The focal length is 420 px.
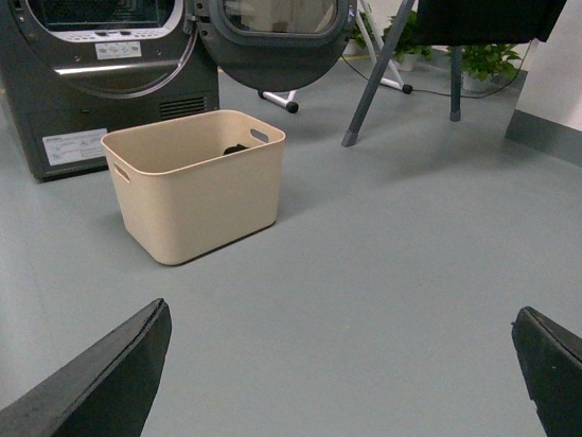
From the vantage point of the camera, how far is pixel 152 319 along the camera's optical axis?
0.09m

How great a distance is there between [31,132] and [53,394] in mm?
1343

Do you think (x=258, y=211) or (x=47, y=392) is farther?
(x=258, y=211)

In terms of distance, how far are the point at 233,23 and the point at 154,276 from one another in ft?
2.75

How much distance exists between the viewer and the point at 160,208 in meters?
0.89

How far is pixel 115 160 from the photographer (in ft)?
3.00

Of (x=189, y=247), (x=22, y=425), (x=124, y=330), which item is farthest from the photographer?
(x=189, y=247)

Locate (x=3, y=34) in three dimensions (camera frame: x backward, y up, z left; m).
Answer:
(-1.076, 0.454, 0.710)

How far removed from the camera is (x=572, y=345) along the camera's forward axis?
0.08m

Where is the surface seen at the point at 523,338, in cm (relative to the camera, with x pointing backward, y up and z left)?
(-9.2, -2.7, -5.2)

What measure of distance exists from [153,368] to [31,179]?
1.41 meters

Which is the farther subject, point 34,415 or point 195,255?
point 195,255

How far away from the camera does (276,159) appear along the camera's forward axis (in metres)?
1.02

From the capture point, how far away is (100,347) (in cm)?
8.0

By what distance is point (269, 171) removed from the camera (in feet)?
3.38

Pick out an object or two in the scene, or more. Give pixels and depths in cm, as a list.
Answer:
- hamper [197, 182]: 90.3 cm

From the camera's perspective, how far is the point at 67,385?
69 millimetres

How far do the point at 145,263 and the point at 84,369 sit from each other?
3.085 ft
